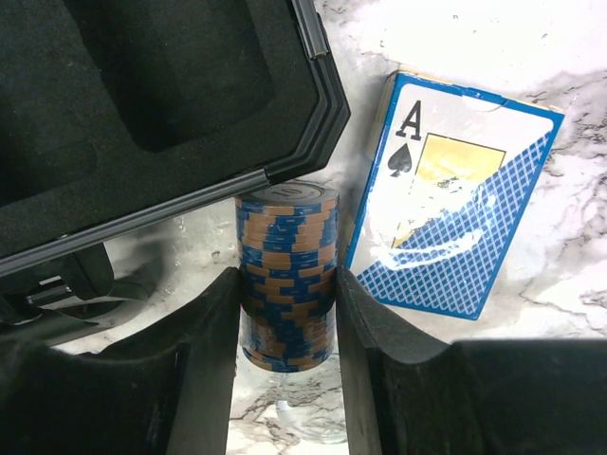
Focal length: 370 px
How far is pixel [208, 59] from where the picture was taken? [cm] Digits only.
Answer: 11.2
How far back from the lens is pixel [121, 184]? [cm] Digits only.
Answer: 10.1
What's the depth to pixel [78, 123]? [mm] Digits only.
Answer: 116
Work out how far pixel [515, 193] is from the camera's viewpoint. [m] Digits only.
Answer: 0.144
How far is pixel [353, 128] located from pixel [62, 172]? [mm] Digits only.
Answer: 108
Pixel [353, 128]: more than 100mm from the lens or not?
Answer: yes
